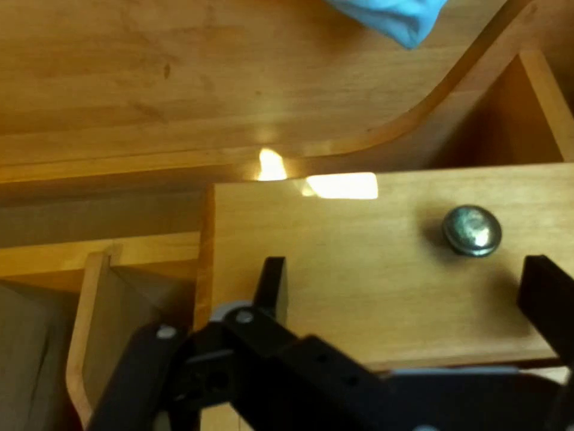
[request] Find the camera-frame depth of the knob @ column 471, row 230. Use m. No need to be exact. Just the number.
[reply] 0.16
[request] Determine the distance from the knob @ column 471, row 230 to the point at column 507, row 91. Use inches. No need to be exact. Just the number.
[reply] 8
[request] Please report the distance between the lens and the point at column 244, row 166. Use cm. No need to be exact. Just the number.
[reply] 42
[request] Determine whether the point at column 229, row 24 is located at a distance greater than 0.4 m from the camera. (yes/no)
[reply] no
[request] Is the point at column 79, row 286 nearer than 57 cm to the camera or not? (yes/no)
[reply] yes
